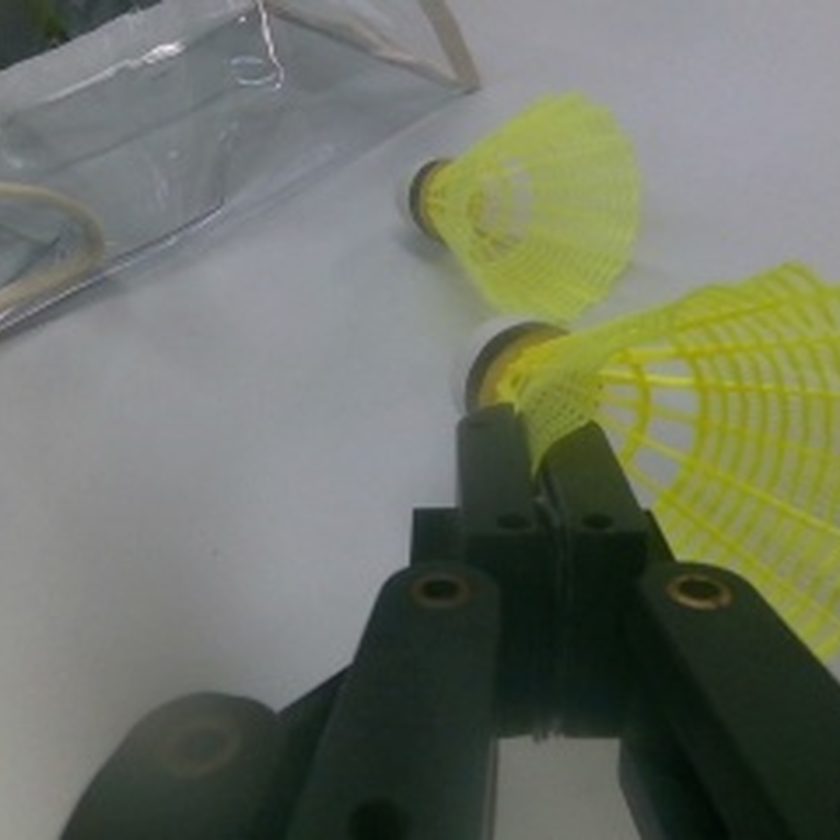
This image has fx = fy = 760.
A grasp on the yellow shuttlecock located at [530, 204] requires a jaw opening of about 6cm.
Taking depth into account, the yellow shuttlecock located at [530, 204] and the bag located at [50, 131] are 28cm apart.
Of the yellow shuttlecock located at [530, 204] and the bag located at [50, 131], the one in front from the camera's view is the yellow shuttlecock.
